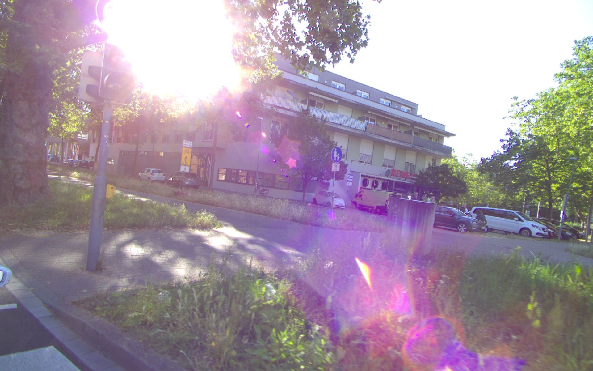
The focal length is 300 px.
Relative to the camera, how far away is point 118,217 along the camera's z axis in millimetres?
7905

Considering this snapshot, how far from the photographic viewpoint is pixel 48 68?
24.6 feet

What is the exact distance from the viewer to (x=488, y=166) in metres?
31.7

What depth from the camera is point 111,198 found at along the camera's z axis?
4519mm

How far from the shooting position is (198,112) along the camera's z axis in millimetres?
24506

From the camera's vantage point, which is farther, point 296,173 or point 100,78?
point 296,173

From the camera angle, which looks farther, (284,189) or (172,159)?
(172,159)

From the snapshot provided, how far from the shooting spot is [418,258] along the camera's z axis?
4844 mm

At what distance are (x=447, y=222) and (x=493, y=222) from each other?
7292mm

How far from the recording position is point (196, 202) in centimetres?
1505

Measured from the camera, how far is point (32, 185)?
7672 millimetres

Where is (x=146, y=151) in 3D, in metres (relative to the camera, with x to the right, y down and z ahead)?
(-23.56, -6.33, 47.34)

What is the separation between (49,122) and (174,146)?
35053mm

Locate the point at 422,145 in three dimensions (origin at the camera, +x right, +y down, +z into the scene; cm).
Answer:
(1571, -586, 3829)

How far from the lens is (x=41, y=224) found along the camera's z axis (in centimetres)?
657

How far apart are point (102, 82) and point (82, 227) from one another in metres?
4.25

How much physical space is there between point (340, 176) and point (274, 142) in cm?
641

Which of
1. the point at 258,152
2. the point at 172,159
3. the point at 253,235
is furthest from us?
the point at 172,159

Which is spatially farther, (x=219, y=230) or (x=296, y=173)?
(x=296, y=173)

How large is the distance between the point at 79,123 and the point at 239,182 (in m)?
32.0

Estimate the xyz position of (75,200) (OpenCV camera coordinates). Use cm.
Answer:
(-719, 21, 984)

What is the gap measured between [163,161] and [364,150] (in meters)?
27.9

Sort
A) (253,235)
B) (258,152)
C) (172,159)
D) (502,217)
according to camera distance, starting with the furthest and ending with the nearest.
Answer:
(172,159) > (258,152) > (502,217) > (253,235)
